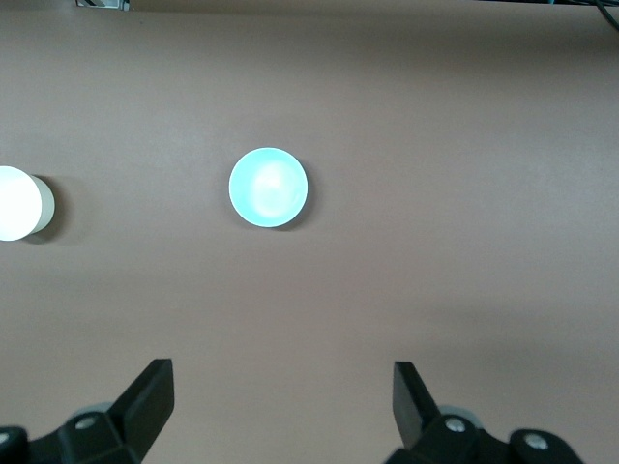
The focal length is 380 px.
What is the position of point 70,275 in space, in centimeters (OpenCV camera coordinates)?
(-41.8, 7.2, 64.1)

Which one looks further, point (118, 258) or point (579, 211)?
point (118, 258)

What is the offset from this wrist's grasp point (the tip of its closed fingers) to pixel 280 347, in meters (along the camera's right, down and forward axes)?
(-0.042, 0.130, 0.457)

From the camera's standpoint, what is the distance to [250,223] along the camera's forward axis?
616mm

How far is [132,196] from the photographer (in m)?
0.63

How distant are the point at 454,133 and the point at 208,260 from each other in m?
0.45

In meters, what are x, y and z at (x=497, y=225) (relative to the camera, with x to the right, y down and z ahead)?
(0.293, -0.012, 0.589)

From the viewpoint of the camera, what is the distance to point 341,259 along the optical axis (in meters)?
0.61

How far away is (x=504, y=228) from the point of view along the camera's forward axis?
0.59 m

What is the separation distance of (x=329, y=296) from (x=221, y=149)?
0.30m

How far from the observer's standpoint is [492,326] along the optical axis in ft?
1.95

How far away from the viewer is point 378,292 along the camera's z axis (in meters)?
0.61

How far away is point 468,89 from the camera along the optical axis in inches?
22.99

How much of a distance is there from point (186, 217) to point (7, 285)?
345 millimetres

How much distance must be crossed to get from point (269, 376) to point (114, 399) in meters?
0.28

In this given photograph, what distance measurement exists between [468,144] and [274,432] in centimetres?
57.0

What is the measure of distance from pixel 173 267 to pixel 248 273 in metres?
0.13

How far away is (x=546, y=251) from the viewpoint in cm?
58.5

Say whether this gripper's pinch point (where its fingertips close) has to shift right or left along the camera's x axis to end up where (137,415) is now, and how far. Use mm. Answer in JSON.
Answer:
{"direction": "left", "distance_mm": 45}

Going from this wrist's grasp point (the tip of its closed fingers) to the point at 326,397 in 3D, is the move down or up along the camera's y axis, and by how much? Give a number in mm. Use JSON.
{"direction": "down", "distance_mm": 213}

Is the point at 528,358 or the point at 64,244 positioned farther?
the point at 64,244

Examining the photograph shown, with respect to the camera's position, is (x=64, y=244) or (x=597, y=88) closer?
(x=597, y=88)

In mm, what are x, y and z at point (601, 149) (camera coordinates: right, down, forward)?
(448, -131, 574)

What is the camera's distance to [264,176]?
23.67 inches

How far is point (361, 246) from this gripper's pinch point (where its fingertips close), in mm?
452
